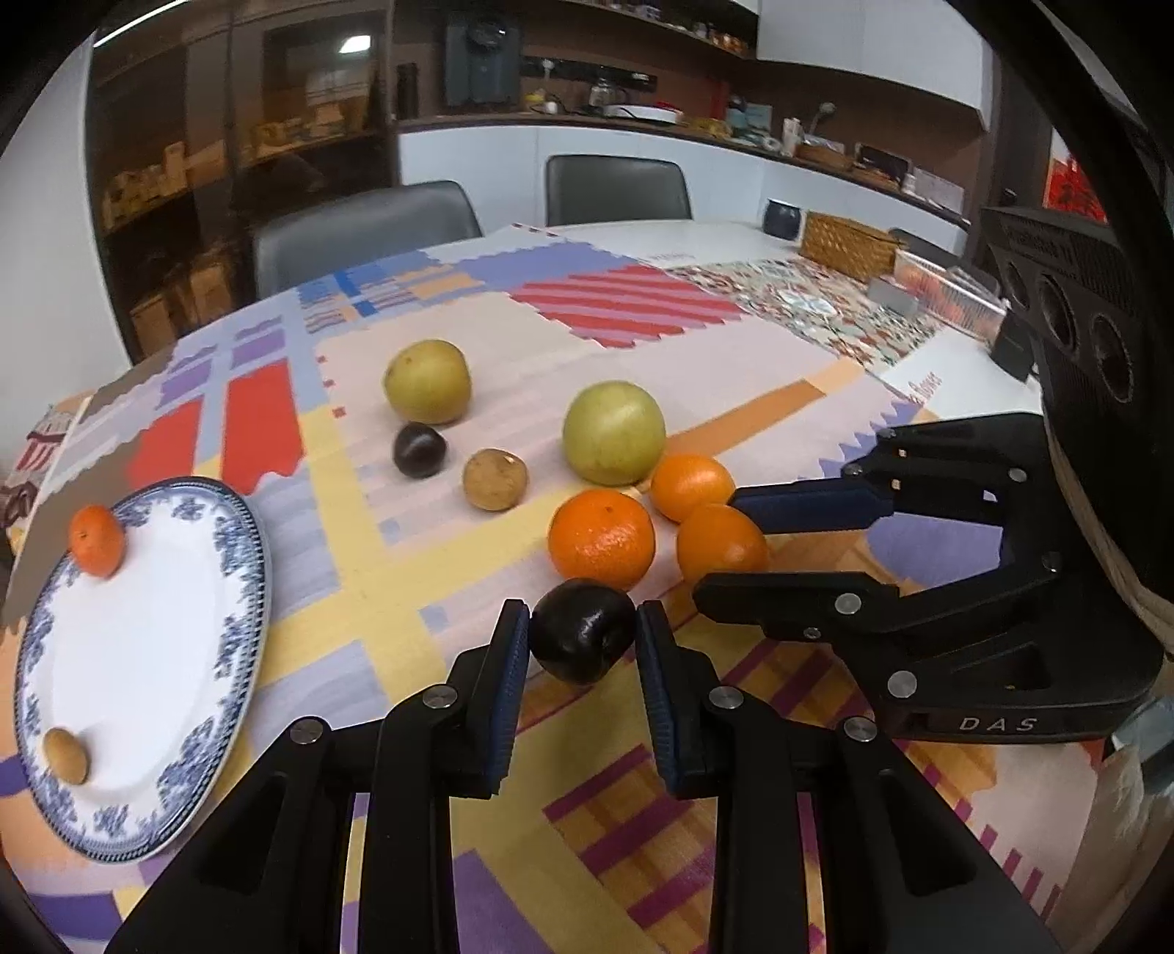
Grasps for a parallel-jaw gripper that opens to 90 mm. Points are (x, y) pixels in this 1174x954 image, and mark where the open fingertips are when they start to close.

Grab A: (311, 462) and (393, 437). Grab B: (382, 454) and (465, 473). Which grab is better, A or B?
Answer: B

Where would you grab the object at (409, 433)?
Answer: [[376, 476], [469, 451]]

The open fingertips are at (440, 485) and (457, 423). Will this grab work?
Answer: No

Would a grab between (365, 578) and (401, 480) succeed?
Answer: No

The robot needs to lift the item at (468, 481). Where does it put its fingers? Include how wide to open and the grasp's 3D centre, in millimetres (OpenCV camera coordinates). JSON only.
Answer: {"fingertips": [[436, 493], [559, 496]], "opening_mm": 57, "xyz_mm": [-38, -2, 200]}

